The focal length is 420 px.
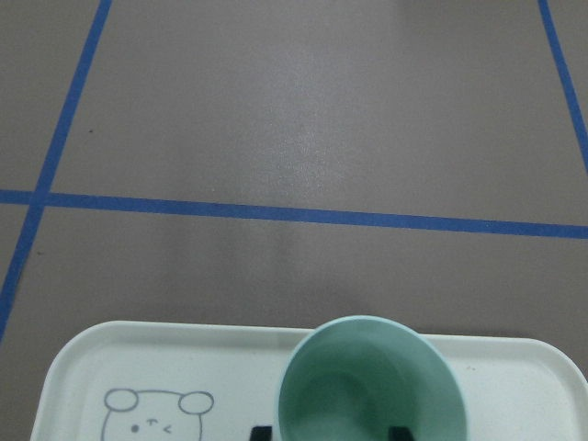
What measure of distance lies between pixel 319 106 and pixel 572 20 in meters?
0.265

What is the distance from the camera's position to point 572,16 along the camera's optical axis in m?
0.394

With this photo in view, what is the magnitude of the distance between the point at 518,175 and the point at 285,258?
0.188 metres

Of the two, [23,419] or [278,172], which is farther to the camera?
[278,172]

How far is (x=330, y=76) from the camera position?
0.344 m

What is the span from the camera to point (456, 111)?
33.9cm

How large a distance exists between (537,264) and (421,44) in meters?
0.205

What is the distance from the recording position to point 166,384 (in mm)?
239

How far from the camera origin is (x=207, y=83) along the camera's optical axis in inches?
13.08

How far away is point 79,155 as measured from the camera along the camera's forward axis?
298mm

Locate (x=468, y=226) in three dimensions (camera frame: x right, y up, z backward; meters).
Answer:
(0.122, -0.005, -0.298)

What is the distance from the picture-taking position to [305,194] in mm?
299

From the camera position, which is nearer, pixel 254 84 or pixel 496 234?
pixel 496 234

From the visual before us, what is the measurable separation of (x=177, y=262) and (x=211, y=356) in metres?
0.064

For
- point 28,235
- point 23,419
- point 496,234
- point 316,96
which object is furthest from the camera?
point 316,96

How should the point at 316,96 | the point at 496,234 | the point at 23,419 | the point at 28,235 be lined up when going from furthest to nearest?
the point at 316,96, the point at 496,234, the point at 28,235, the point at 23,419

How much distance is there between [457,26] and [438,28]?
0.063ft

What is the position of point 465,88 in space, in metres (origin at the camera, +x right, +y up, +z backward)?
(0.141, 0.107, -0.349)

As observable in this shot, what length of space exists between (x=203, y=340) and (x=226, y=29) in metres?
0.254

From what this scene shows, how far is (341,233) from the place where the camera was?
0.946 feet

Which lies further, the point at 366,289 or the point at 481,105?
the point at 481,105

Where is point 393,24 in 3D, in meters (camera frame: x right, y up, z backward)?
(0.088, 0.172, -0.373)

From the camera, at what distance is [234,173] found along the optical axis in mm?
301
